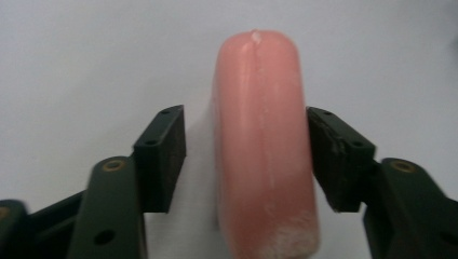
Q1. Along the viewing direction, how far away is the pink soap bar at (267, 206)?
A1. 6.9 centimeters.

